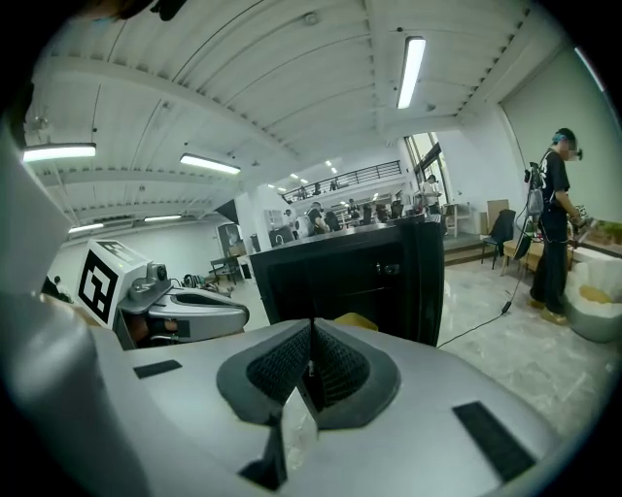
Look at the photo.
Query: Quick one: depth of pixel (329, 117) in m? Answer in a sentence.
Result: I'd estimate 2.04 m.
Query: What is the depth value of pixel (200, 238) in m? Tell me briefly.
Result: 4.46 m, roughly.
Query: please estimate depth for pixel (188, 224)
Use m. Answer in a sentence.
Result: The camera is 4.20 m from pixel (188, 224).
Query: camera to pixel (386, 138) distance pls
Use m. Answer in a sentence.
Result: The depth is 2.52 m.
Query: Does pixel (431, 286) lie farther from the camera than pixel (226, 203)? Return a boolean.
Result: False
